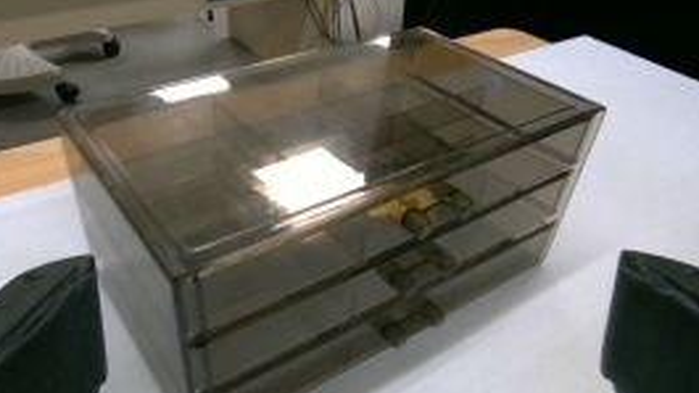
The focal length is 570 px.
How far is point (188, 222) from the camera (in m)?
0.206
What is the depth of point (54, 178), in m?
0.429
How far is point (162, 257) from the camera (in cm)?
19.0
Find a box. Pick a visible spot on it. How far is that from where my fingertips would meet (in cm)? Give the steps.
Where the fingertips would meet: pixel (339, 283), depth ≈ 11.4 cm
Box: pixel (325, 222), depth ≈ 21.4 cm
Ahead = object depth - fingertip depth = 21.4 - 11.4 = 10.0 cm
Right of the fingertips ≈ 0.3 cm
Down from the fingertips ≈ -1.6 cm
Distance = √(ahead² + right² + down²) = √(10.0² + 0.3² + (-1.6)²) = 10.1 cm
